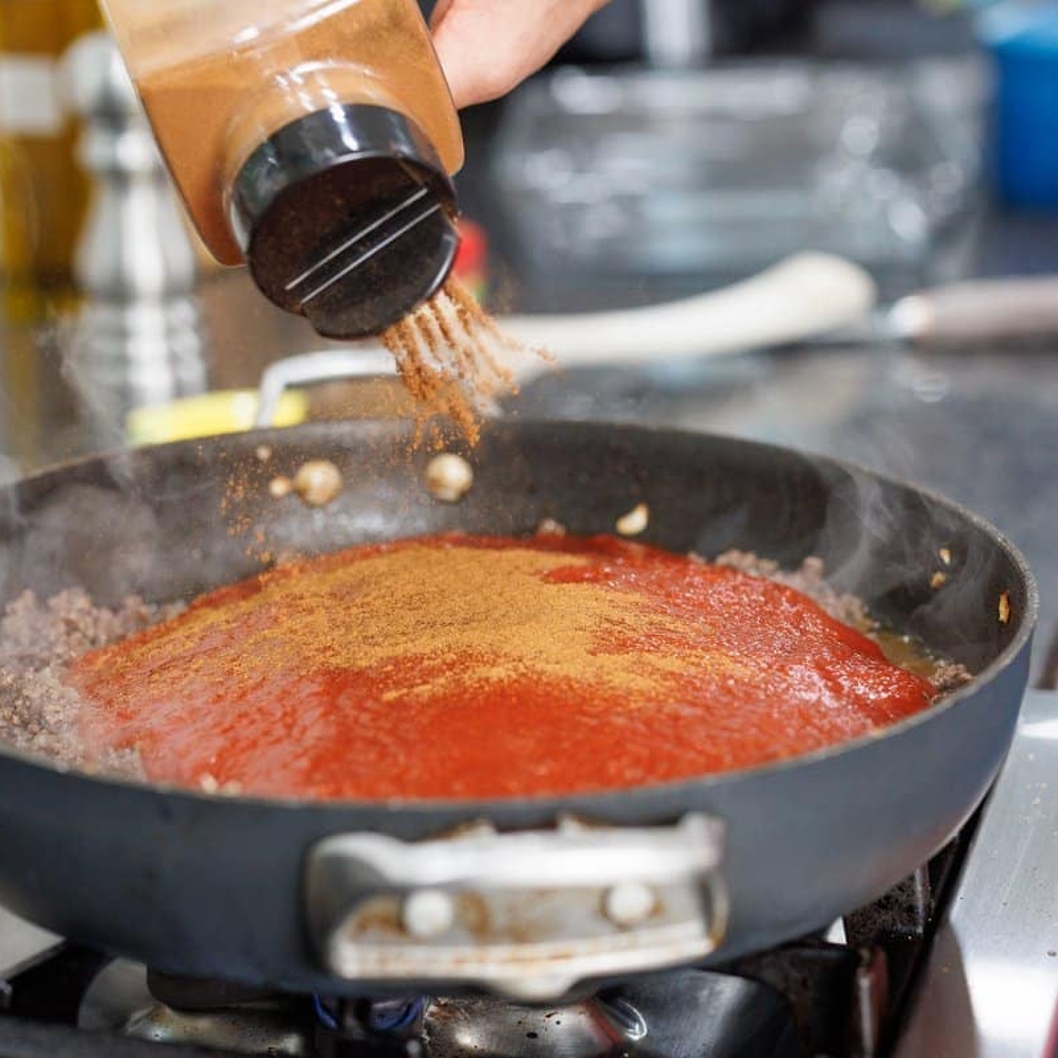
Input: What depth would a depth sensor at the camera report for the stainless steel pepper grinder? Round it.
Output: About 127 centimeters.
Input: Which is nearer in depth, the black shaker lid or the clear glass bowl?
Output: The black shaker lid.
Input: Along whichever side is longest, how long is the stainless steel pepper grinder? Round it.
Output: About 18 centimeters.
Input: Wider than 8 centimeters? I mean the black shaker lid. (Y/N)
Output: N.
